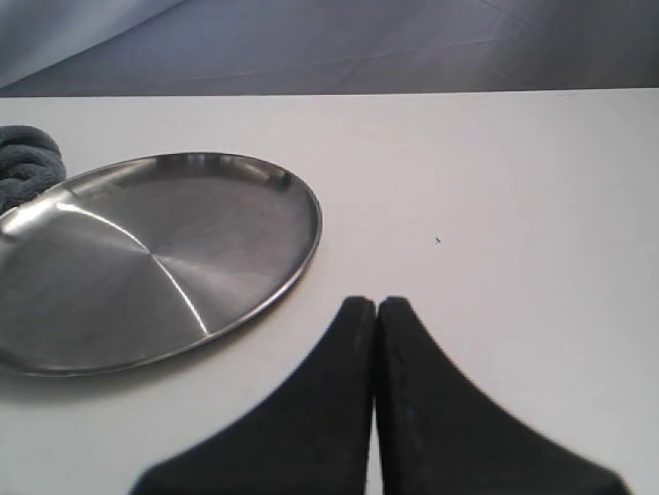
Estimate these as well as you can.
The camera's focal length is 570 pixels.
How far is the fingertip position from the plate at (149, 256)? 33.1 centimetres
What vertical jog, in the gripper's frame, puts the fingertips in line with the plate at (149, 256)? down by 10.2 centimetres
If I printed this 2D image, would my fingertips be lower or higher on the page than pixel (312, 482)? higher
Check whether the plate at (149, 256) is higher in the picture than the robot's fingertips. yes
